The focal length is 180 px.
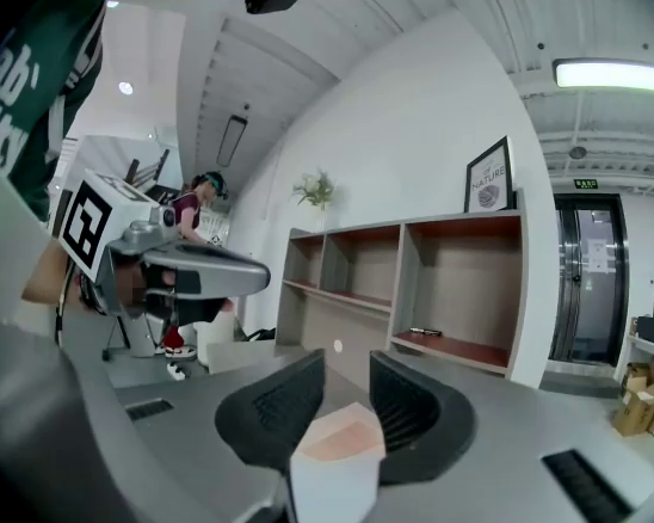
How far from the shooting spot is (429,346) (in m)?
0.322

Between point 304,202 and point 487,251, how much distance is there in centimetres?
102.0

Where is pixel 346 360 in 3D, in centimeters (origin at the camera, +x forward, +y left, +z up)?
(64.9, -7.1, -38.4)

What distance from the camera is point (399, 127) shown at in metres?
0.614

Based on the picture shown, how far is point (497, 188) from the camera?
274mm

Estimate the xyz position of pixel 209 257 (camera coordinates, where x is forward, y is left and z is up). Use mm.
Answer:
(145, 102, 4)

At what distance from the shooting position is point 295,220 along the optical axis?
47.00 inches

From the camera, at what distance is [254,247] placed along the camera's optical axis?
1908 mm

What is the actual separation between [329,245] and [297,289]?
374 mm

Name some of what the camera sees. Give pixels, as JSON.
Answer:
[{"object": "sheet", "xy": [333, 492]}]

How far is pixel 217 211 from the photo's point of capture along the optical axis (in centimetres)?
497.4

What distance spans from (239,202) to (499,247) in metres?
4.255

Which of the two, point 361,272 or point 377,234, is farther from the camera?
point 361,272

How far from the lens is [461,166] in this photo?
412 millimetres

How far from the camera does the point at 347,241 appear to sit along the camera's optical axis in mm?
707

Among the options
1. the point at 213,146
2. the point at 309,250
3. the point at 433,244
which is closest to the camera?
the point at 433,244

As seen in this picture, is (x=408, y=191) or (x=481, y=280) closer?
(x=481, y=280)

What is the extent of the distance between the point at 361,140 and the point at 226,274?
3.054 feet
